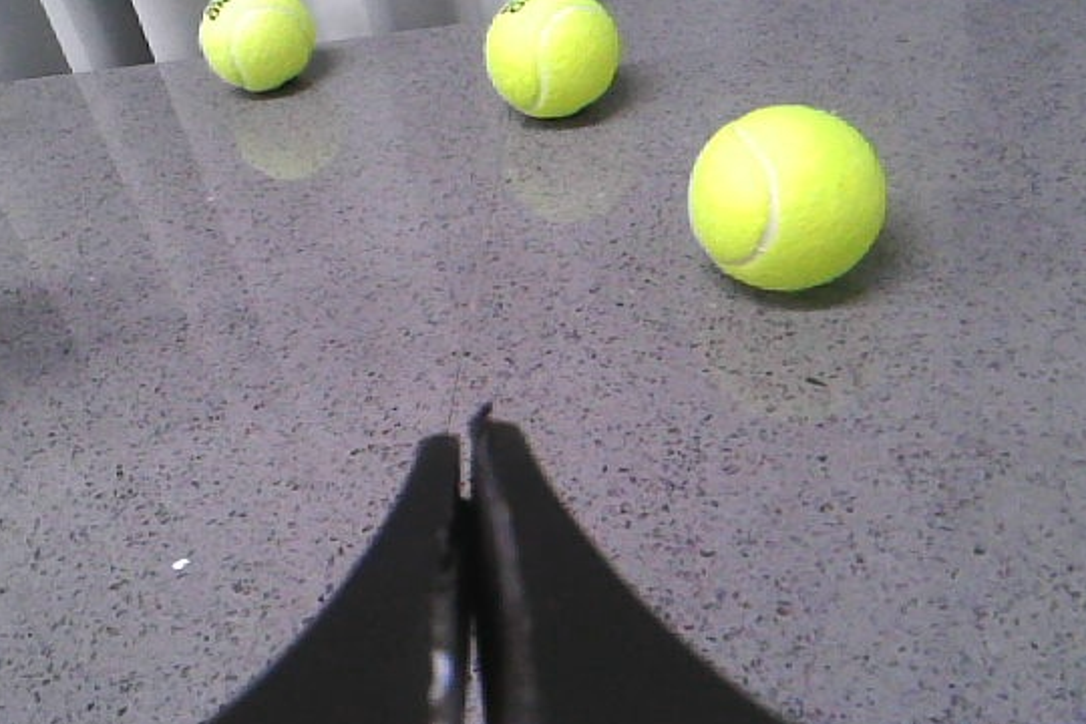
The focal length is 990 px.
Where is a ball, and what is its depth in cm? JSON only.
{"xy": [789, 179], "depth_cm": 33.3}
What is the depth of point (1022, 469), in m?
0.284
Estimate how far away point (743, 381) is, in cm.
33.3
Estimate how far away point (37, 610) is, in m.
0.310
